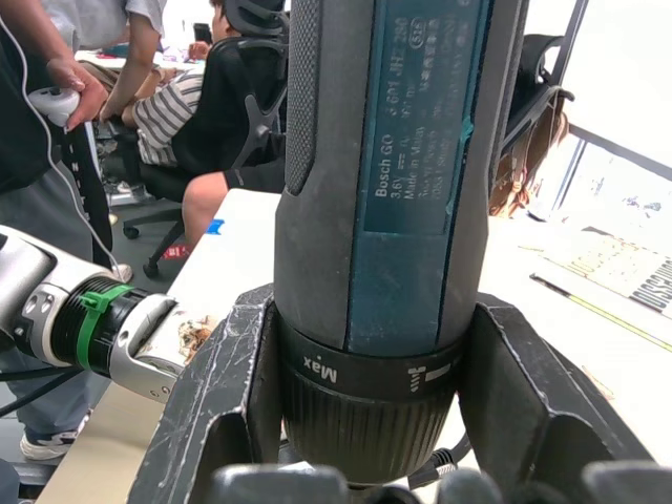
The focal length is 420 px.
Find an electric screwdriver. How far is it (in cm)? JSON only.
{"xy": [381, 236], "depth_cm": 6.2}
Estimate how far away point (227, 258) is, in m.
0.48
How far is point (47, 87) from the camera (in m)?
0.59
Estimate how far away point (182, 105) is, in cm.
127.6
